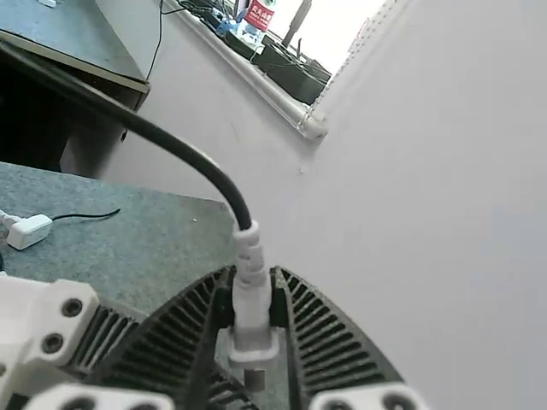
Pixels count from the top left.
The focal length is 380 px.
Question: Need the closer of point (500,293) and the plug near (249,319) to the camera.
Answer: The plug near (249,319)

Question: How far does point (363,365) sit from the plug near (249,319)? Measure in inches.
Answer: 1.6 inches

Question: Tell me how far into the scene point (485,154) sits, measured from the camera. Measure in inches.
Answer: 19.0 inches

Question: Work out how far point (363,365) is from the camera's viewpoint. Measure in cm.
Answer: 8.4 centimeters

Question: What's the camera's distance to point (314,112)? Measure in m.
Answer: 0.650 meters

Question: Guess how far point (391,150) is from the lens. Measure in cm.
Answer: 57.3 centimeters

